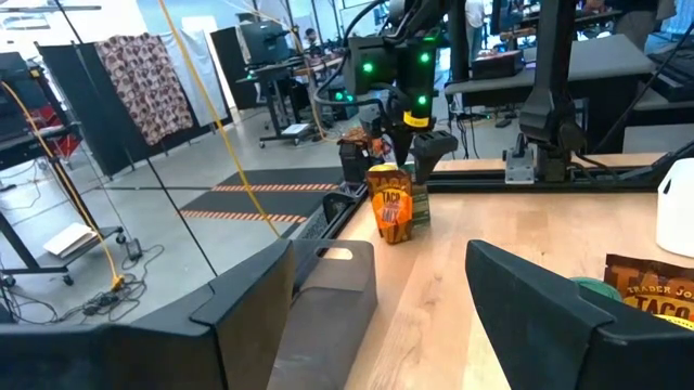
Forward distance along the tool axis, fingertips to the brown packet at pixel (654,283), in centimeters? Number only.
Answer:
14.8
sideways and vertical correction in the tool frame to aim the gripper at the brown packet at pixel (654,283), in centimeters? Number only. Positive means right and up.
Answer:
23.9, -10.7
